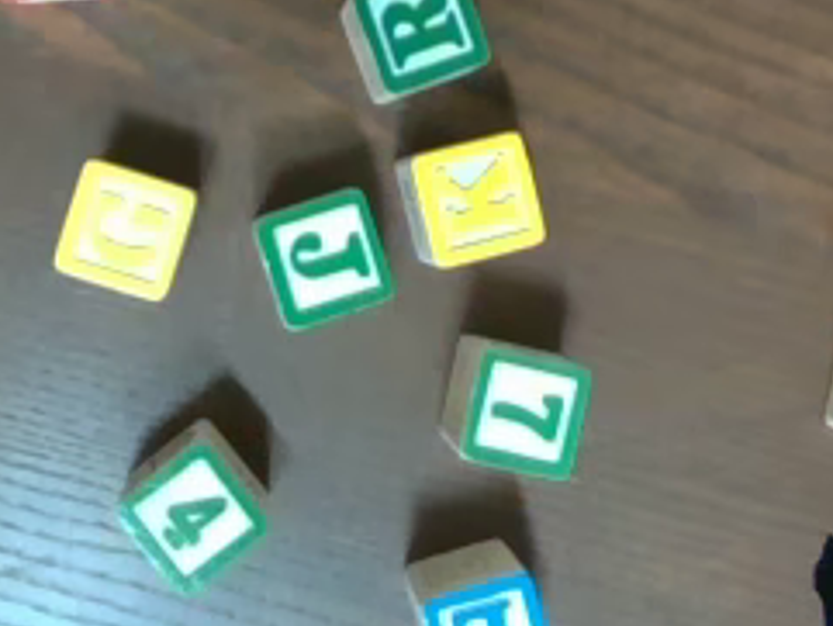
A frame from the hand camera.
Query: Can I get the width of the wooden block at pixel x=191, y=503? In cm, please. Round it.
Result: 3 centimeters
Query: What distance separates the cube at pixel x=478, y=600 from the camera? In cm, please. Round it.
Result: 29 centimeters
